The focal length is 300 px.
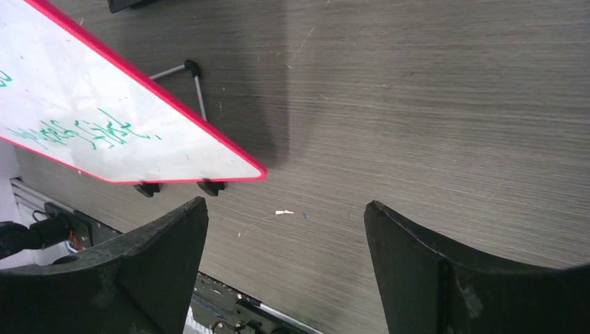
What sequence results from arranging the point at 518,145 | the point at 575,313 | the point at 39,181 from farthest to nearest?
the point at 39,181 → the point at 518,145 → the point at 575,313

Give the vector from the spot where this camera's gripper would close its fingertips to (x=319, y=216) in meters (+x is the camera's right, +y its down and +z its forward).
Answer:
(0.034, 0.034, 0.191)

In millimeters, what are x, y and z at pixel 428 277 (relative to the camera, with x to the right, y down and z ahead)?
(37, 29, 81)

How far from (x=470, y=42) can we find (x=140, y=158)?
0.355 metres

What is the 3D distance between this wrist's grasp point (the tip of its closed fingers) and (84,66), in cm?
16.9

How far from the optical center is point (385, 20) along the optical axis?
9.93 inches

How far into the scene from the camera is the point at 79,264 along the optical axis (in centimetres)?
7.2

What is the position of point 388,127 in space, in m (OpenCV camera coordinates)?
(0.089, -0.040, 0.275)

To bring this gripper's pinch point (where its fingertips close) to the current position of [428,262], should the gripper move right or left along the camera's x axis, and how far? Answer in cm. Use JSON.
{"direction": "right", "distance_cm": 4.0}

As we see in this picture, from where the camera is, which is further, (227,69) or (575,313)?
(227,69)

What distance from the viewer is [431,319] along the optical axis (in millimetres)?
80

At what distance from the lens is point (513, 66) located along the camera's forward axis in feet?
0.715

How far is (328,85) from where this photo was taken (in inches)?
11.55

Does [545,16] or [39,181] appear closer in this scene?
[545,16]

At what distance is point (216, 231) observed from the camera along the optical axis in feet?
1.443

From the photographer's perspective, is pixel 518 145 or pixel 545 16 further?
pixel 518 145

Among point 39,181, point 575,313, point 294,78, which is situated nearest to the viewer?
point 575,313

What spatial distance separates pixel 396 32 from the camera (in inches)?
9.86

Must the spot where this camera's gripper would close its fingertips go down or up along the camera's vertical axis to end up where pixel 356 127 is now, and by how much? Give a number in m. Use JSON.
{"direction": "up", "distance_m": 0.060}

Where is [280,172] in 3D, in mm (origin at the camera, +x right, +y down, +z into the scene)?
(-13, 2, 351)

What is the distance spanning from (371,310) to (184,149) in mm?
271

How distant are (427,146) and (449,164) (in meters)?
0.024

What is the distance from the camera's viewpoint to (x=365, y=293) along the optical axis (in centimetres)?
33.7

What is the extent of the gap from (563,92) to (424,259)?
212 mm

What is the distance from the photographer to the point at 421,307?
0.086 m

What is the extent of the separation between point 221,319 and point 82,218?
40.9cm

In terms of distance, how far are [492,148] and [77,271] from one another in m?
0.273
